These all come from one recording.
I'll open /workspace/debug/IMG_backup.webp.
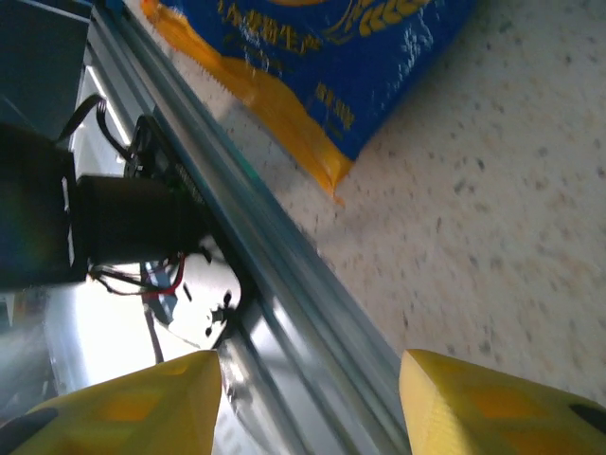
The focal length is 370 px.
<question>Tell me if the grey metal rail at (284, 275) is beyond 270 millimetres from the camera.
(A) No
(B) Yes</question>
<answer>A</answer>
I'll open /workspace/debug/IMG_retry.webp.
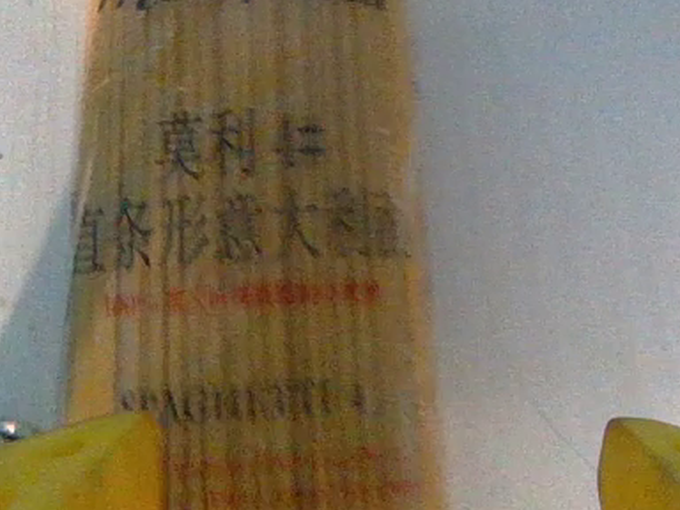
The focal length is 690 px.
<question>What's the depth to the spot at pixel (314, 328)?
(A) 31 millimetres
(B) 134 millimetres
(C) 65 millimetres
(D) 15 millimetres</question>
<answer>B</answer>
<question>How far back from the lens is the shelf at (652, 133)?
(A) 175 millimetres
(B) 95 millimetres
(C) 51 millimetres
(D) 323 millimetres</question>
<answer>A</answer>
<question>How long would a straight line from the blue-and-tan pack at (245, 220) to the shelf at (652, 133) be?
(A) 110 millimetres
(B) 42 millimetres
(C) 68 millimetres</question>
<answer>A</answer>
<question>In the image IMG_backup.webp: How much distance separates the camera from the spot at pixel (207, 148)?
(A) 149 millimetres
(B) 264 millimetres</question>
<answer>B</answer>
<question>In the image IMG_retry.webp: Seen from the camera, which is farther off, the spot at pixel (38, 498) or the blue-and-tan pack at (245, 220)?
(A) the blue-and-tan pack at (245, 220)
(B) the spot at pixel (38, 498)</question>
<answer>A</answer>
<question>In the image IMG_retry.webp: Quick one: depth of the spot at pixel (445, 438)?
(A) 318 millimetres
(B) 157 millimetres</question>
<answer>B</answer>
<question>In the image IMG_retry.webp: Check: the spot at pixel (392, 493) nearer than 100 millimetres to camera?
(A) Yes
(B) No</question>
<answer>B</answer>
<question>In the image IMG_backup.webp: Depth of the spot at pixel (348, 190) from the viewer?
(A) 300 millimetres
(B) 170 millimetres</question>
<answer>B</answer>
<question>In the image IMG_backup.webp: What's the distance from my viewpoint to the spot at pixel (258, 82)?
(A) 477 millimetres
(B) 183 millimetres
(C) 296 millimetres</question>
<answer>B</answer>
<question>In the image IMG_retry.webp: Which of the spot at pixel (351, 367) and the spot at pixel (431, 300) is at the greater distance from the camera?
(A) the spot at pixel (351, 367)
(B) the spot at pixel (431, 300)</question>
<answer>B</answer>
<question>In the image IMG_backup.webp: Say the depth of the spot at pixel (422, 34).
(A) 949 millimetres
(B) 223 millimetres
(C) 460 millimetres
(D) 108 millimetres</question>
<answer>D</answer>
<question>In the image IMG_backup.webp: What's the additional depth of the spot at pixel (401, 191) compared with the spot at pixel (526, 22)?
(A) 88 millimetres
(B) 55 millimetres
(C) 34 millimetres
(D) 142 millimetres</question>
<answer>C</answer>
